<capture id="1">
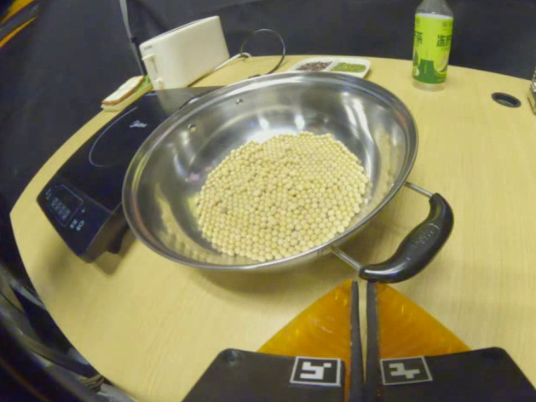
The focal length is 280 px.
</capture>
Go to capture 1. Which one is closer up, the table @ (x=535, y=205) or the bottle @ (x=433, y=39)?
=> table
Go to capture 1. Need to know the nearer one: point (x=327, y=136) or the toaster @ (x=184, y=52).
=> point (x=327, y=136)
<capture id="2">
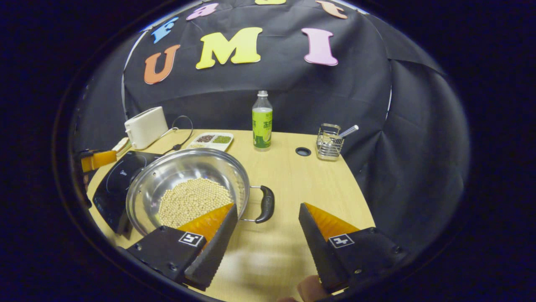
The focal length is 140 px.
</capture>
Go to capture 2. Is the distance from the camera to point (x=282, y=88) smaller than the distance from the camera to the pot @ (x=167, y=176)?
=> No
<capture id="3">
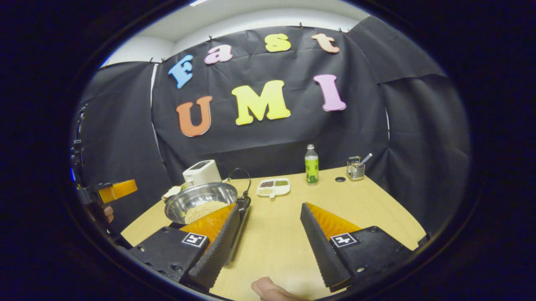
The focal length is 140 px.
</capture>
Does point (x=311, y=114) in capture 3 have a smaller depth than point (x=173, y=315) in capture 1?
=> No
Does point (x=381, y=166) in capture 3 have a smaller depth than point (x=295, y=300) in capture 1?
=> No
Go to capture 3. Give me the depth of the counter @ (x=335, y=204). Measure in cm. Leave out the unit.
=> 42.7
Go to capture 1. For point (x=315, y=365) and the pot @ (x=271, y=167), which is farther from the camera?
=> pot @ (x=271, y=167)
